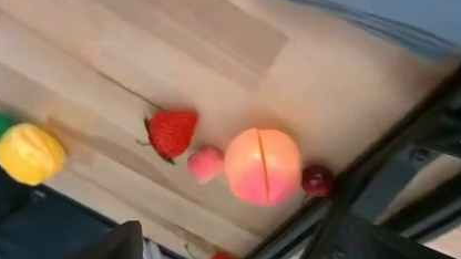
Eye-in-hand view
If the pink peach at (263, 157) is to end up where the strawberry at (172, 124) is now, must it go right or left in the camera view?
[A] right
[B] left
B
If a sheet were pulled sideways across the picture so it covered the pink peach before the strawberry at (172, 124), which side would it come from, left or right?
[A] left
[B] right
B
